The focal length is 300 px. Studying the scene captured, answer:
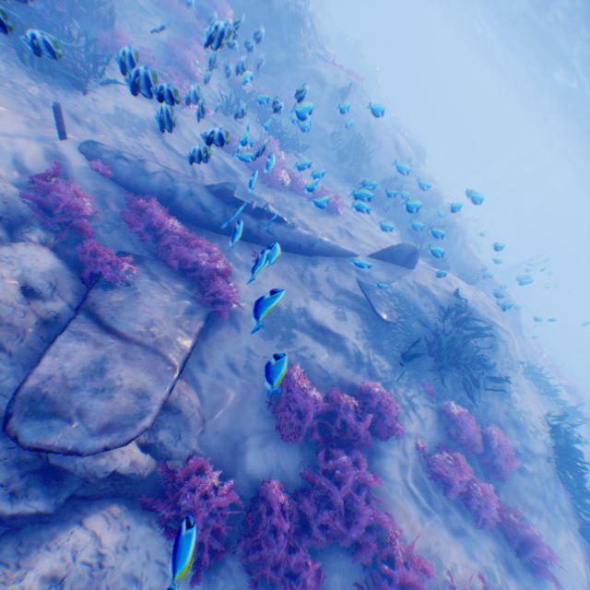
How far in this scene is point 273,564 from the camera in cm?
506

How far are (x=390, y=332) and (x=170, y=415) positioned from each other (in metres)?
6.22

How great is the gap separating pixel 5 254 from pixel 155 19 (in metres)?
12.1

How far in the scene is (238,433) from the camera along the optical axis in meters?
6.25

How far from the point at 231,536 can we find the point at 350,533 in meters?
2.17

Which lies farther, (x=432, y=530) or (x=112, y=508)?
(x=432, y=530)

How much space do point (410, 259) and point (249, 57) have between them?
43.6ft

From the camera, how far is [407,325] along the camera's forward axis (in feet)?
30.5

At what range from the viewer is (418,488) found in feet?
22.3

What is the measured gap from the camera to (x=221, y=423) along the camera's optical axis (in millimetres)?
6273

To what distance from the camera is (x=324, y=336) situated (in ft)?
26.0

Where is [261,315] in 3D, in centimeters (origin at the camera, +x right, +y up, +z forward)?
(-35, -21, 305)

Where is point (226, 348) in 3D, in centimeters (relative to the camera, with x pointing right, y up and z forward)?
(-162, -125, 696)

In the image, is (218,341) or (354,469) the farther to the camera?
(218,341)

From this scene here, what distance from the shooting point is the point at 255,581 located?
5.03m

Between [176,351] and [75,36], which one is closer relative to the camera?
[176,351]

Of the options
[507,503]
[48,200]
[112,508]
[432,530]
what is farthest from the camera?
[507,503]

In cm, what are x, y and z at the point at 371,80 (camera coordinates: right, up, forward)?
(920, 2593, 3569)

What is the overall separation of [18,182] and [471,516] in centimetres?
1247

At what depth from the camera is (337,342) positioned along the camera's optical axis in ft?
26.1

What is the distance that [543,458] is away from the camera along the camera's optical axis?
9195 millimetres

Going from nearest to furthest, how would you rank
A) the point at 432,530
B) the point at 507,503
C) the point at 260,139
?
the point at 432,530
the point at 507,503
the point at 260,139

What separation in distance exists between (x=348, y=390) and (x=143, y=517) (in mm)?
4747
